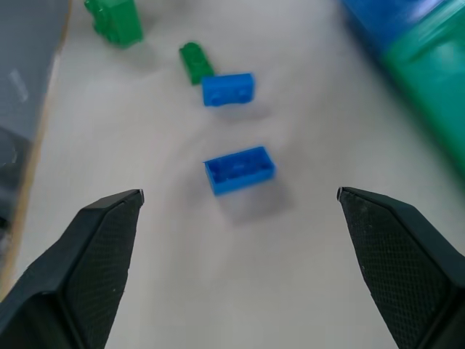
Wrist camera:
Input: With the gripper camera fixed, should the green block seen at 117,22 be shifted right or left to centre it horizontally?
Output: Right
Input: Given that the blue block seen at 235,171 won't move, must the green block seen at 117,22 go left or right to reach it?
Output: Right
Input: Do you think the blue block seen at 235,171 is too wide for the gripper fingers if they open to 3 cm?
Output: No
